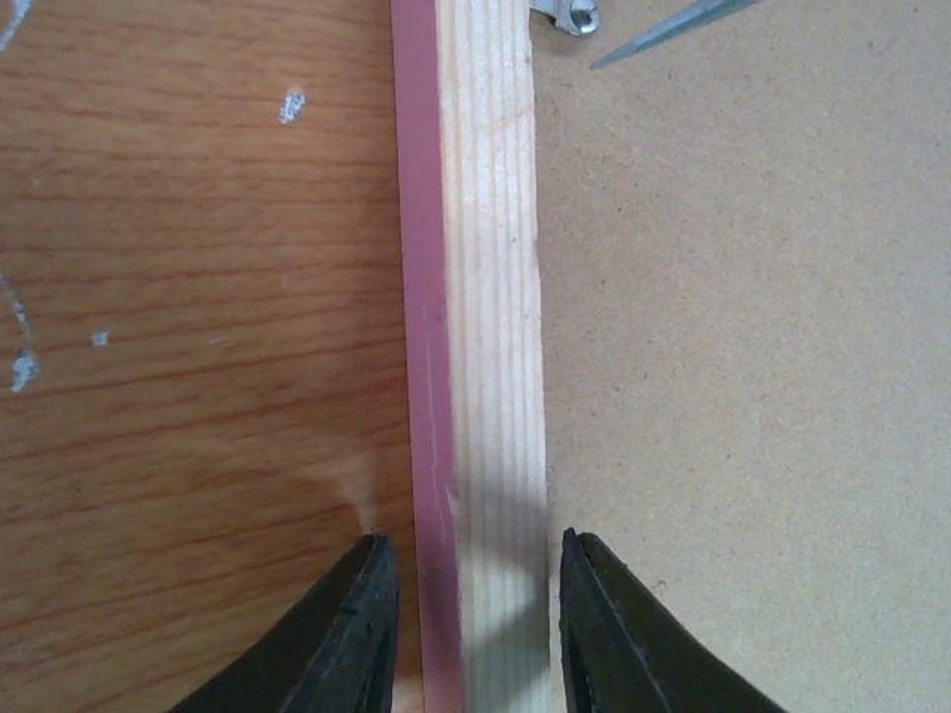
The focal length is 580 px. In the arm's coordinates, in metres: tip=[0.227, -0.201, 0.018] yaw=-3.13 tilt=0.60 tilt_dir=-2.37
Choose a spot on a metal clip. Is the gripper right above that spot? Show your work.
Metal clip: at (575, 25)
Going straight down, the gripper lands at: (478, 571)
Offset right in the image ≈ 0.020 m
Offset up in the image ≈ 0.093 m
Image right, in the arm's axes = (cos(yaw), sin(yaw)) = (cos(-3.13), sin(-3.13)) = (-1.000, -0.012)
Image up, in the arm's axes = (-sin(yaw), cos(yaw)) = (0.012, -1.000)
Move = offset right × image right + offset up × image up = 0.020 × (-1.000, -0.012) + 0.093 × (0.012, -1.000) = (-0.019, -0.093) m
New position = tip + move = (0.227, -0.201) + (-0.019, -0.093) = (0.208, -0.294) m
Distance to move = √((-0.019)² + (-0.093)²) = 0.095 m
Lined up (within 0.02 m)? 0.095 ≥ 0.02, so no
